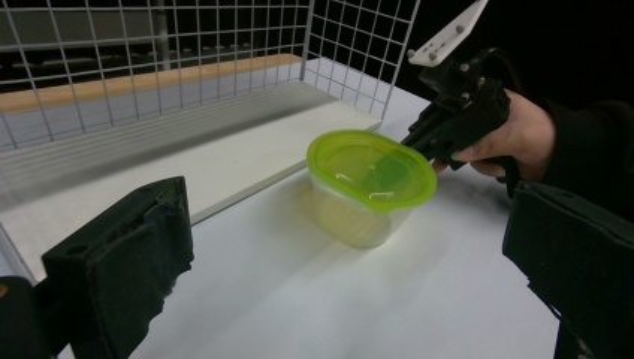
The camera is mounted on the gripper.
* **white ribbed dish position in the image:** no white ribbed dish in view
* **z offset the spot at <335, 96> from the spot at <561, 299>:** 0.439 m
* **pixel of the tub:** <370, 180>
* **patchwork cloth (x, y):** no patchwork cloth visible
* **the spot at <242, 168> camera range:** 0.304 m
